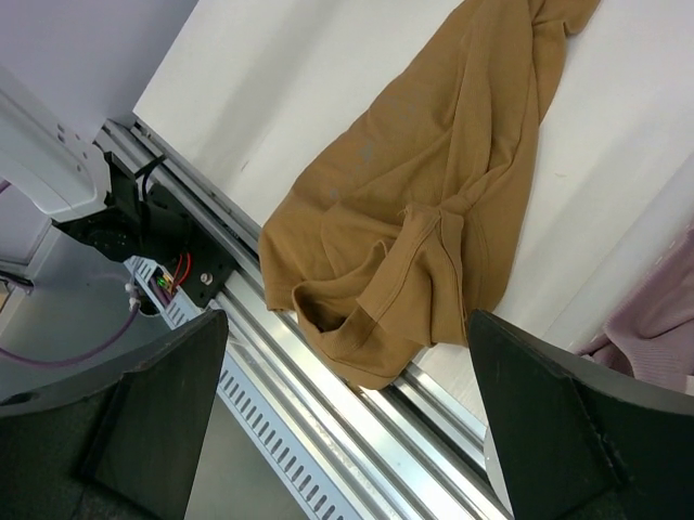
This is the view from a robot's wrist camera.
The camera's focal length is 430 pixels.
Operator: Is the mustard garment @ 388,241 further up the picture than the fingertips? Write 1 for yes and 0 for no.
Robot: 1.
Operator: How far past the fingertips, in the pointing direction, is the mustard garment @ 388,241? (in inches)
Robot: About 6.1 inches along the axis.
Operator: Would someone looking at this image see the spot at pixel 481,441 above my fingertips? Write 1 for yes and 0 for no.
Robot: 0.
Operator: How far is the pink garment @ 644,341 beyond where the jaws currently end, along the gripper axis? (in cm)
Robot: About 1.5 centimetres.
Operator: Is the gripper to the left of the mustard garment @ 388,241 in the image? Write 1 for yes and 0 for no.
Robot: 1
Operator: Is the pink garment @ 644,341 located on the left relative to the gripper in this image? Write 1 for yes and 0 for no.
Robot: 0
